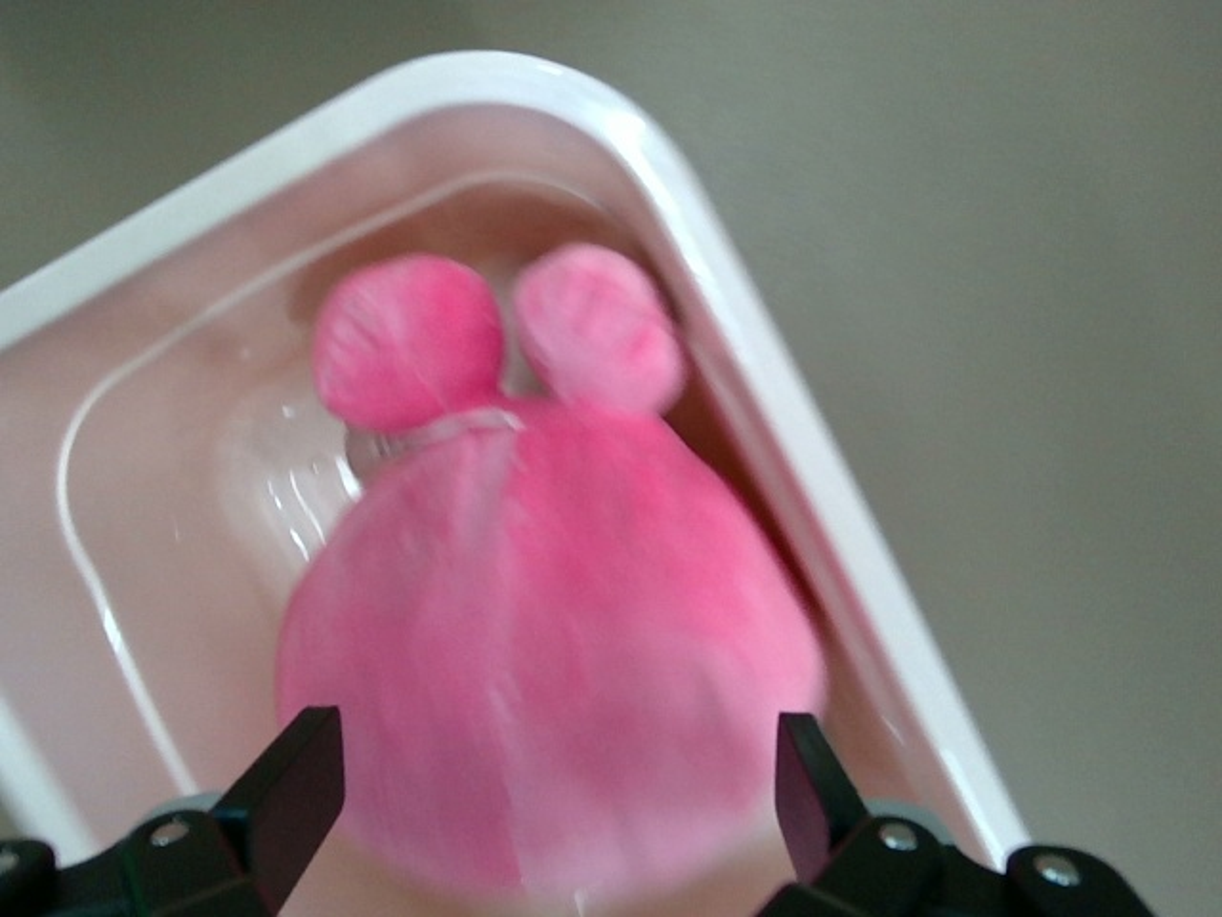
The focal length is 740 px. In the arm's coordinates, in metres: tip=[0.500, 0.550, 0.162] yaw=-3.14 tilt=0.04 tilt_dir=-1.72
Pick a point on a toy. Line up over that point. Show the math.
Toy: at (554, 629)
Spot straight below the gripper: (571, 691)
Offset right in the picture ≈ -0.004 m
Offset up in the picture ≈ 0.015 m
Picture right, in the arm's axes = (cos(yaw), sin(yaw)) = (cos(-3.14), sin(-3.14)) = (-1.000, -0.002)
Picture up, in the arm's axes = (-sin(yaw), cos(yaw)) = (0.002, -1.000)
Move = offset right · picture right + offset up · picture up = -0.004 · (-1.000, -0.002) + 0.015 · (0.002, -1.000) = (0.004, -0.015) m
Target = tip + move = (0.500, 0.550) + (0.004, -0.015) = (0.504, 0.535) m
Length of the move = √(0.004² + (-0.015)²) = 0.016 m
Lined up before the move (within 0.02 m)? 0.016 < 0.02, so yes
